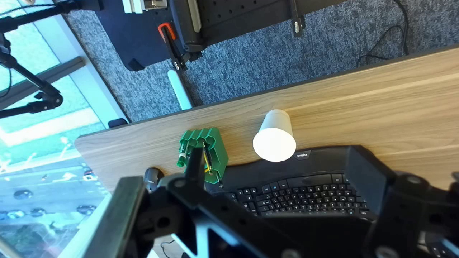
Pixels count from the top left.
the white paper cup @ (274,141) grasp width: 8.4 centimeters
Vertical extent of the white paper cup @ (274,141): 10.8 centimeters
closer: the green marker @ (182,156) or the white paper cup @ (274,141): the white paper cup
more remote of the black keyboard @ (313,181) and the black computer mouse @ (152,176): the black computer mouse
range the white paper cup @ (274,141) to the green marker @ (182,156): 24.2 centimeters
